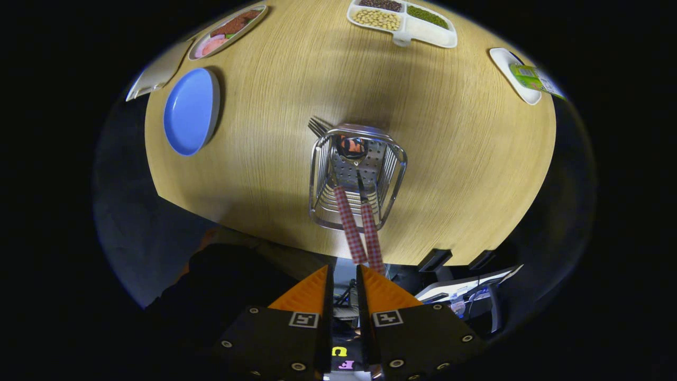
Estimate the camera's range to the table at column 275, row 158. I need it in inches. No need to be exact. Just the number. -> 10
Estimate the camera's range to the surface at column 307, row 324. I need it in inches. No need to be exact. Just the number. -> 2
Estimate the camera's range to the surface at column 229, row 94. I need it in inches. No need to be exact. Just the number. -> 7
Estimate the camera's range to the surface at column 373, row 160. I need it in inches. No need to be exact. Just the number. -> 9
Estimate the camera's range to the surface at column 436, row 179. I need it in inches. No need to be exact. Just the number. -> 9
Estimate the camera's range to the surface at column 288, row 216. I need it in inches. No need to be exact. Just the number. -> 12
